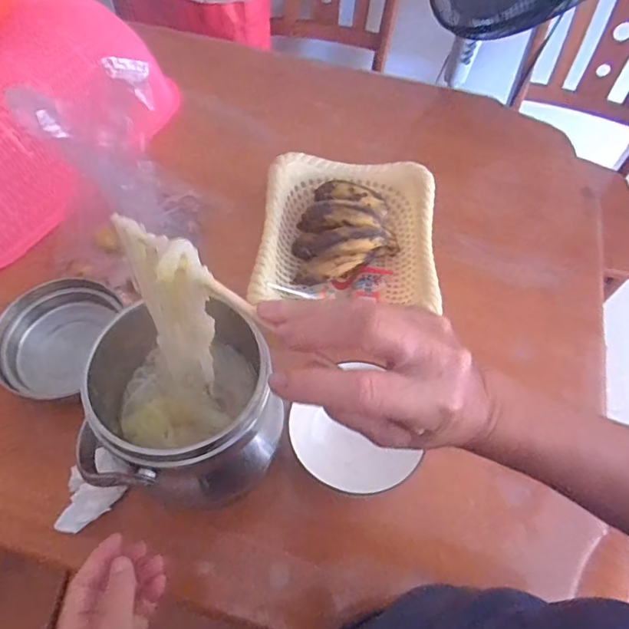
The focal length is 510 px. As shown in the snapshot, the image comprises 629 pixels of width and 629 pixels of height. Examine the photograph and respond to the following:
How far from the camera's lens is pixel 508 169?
0.848m

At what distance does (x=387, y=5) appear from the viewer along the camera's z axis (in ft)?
4.540

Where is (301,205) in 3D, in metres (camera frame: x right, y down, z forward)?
(-0.019, -0.155, 0.724)

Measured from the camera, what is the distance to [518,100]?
139.4cm

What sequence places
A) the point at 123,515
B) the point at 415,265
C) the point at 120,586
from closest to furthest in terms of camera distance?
the point at 120,586, the point at 123,515, the point at 415,265

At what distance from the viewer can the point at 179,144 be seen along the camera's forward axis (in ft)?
2.666

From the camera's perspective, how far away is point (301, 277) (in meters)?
0.663

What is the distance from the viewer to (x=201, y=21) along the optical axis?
1205 mm

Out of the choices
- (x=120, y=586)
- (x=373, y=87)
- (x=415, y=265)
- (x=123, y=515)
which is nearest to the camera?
(x=120, y=586)

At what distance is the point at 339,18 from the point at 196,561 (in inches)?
55.86

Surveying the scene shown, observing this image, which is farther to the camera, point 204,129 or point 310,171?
point 204,129

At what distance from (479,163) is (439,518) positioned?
58.7 cm

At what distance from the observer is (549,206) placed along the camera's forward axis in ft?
2.630

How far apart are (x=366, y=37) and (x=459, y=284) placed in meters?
1.037

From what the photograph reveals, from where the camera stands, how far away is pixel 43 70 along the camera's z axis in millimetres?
678

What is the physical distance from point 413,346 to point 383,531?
0.379 metres

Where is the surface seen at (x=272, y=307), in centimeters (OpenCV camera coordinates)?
(-2.1, -0.3, 25.4)

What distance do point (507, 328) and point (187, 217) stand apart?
1.518ft

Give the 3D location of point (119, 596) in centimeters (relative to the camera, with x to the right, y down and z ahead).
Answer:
(-13.8, 20.0, 35.9)

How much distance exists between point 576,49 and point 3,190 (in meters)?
1.336

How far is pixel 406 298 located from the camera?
0.636m

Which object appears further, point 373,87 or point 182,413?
point 373,87

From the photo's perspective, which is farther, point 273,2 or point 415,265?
point 273,2
